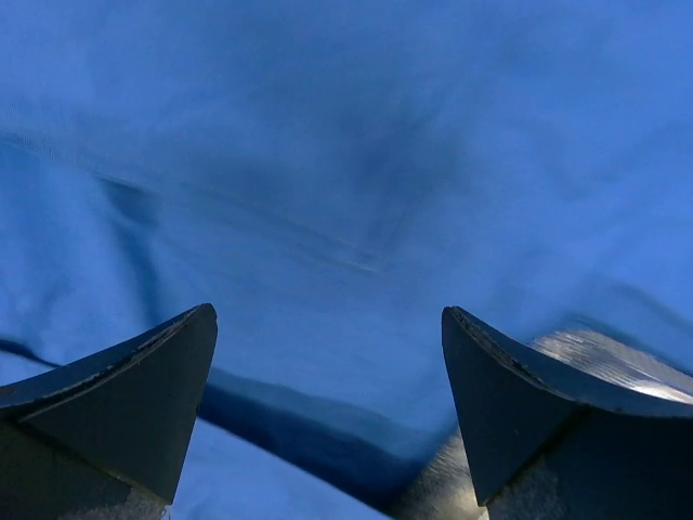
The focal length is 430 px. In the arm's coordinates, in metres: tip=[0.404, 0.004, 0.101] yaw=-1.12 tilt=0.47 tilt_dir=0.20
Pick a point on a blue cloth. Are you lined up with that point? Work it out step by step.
Blue cloth: pixel (332, 170)
Going straight down, the gripper lands at: (318, 235)
Error right in the picture: about 0.008 m
Error up in the picture: about 0.034 m
Picture right, in the arm's axes = (cos(yaw), sin(yaw)) = (cos(-1.12), sin(-1.12)) = (0.436, -0.900)
Picture up, in the arm's axes = (-sin(yaw), cos(yaw)) = (0.900, 0.436)
Move = error right * picture right + error up * picture up = 0.008 * (0.436, -0.900) + 0.034 * (0.900, 0.436) = (0.034, 0.008) m
Target = tip + move = (0.404, 0.004) + (0.034, 0.008) = (0.438, 0.012) m
Length of the move = sqrt(0.034^2 + 0.008^2) = 0.035 m
Lined up (within 0.02 m)? 0.035 >= 0.02, so no
